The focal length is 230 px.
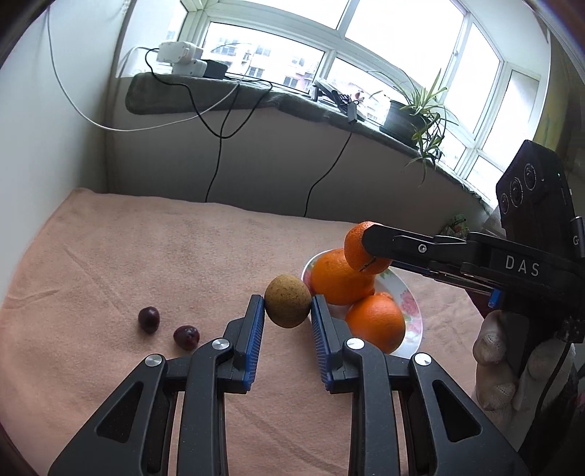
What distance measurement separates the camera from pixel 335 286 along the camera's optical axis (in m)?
0.21

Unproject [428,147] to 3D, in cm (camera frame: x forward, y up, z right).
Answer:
(42.9, 21.4, 32.2)

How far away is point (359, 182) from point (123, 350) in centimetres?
58.1

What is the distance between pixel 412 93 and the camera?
1.786 ft

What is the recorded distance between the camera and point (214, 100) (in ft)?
1.14

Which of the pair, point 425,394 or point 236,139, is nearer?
point 425,394

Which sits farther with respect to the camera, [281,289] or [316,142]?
[316,142]

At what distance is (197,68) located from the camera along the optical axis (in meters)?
0.32

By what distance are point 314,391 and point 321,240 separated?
0.24 m

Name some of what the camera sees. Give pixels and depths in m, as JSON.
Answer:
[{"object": "bowl", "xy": [408, 296], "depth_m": 0.286}, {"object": "brown round fruit", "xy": [287, 306], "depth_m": 0.121}, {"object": "big orange", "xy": [337, 278], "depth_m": 0.214}, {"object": "peach towel", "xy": [146, 256], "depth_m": 0.226}]

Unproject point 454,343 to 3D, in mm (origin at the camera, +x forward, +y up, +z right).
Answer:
(271, -172, 270)

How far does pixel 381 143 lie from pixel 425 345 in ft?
1.52

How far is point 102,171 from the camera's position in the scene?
0.34 metres

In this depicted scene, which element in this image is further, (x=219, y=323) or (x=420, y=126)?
(x=420, y=126)

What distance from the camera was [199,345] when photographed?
0.585ft

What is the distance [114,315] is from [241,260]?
0.556ft

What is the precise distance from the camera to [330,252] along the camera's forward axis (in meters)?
0.25

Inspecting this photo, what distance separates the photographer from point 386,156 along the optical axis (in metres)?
0.53
